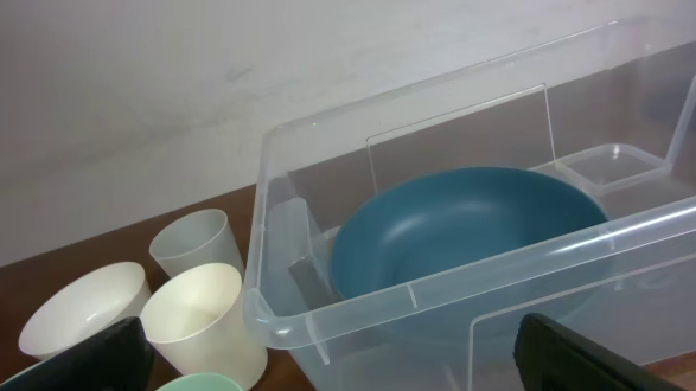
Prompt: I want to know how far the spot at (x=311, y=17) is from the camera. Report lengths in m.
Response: About 0.538 meters

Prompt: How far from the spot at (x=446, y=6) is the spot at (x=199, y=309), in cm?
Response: About 51.8 centimeters

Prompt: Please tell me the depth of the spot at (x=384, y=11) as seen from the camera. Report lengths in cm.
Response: About 55.1 centimeters

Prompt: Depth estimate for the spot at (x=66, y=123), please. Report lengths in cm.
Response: About 54.4 centimeters

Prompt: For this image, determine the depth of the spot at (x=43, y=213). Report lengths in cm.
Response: About 59.2 centimeters

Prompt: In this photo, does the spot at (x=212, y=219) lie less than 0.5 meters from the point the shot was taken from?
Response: Yes

